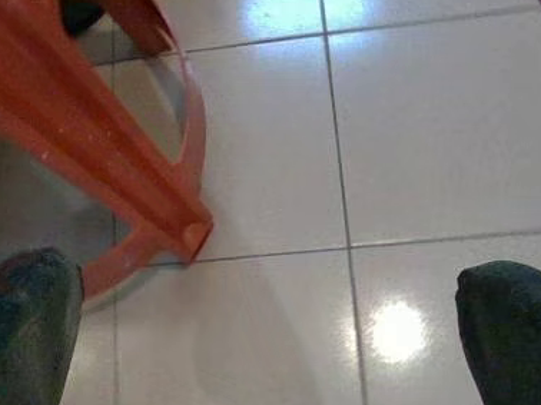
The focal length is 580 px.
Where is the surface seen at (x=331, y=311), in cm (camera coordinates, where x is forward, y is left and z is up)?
(67.6, -7.0, -12.7)

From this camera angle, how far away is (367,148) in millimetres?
732

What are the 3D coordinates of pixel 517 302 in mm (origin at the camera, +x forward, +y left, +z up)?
(83, -35, -14)

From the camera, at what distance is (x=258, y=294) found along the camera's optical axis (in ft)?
2.259

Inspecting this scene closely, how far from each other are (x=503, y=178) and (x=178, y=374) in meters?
0.445

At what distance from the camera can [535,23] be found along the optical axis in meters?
0.760

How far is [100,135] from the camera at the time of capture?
43.8 centimetres

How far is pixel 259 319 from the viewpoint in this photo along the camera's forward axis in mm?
679

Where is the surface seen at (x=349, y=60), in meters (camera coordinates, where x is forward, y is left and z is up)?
(0.767, -0.100, 0.179)

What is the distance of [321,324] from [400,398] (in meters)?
0.118

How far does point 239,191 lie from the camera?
72.9 centimetres

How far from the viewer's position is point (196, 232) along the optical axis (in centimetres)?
67.3

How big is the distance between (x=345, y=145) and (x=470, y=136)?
0.148m

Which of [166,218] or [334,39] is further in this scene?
[334,39]

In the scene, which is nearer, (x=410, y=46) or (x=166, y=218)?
(x=166, y=218)

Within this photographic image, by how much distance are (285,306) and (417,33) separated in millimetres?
384

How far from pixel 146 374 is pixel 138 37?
16.24 inches

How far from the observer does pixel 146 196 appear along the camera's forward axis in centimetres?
54.6

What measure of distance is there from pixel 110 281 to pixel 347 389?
287 mm

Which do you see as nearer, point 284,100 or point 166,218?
point 166,218

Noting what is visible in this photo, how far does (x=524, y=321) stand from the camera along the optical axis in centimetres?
8.2
